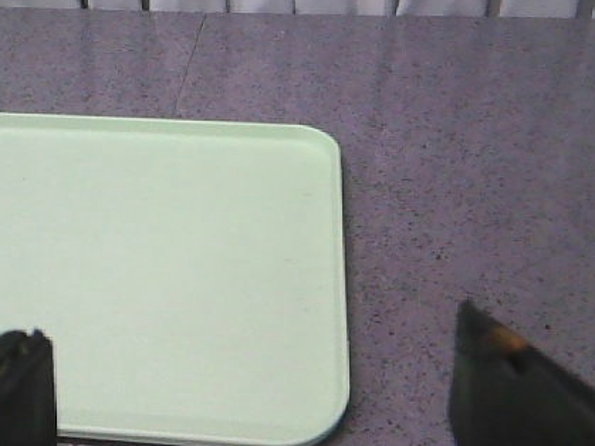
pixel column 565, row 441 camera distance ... 84 millimeters
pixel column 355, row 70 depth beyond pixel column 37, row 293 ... 228 millimeters
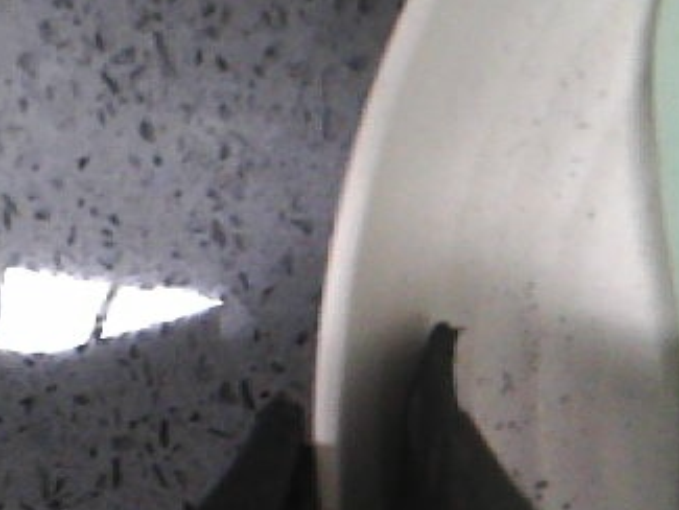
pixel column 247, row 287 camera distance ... 136 millimeters
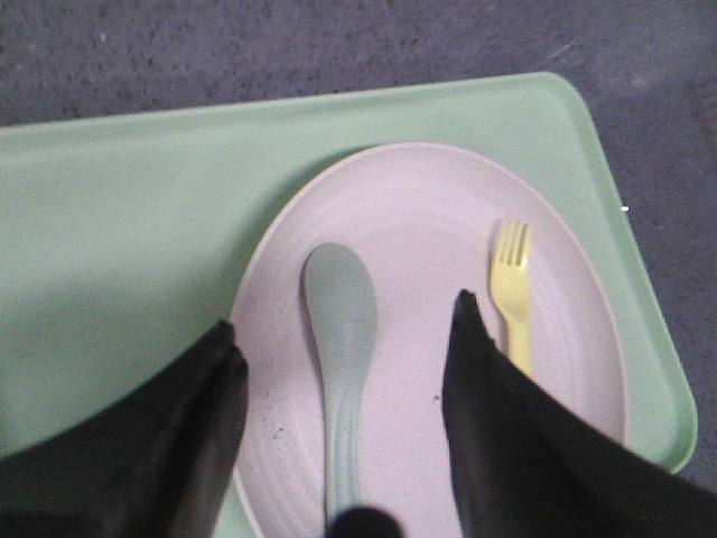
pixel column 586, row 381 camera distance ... 310 millimeters
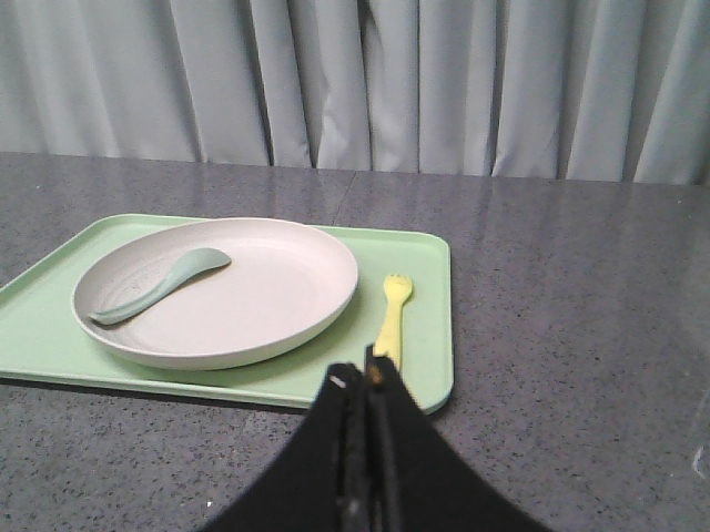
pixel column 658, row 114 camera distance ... 694 millimeters
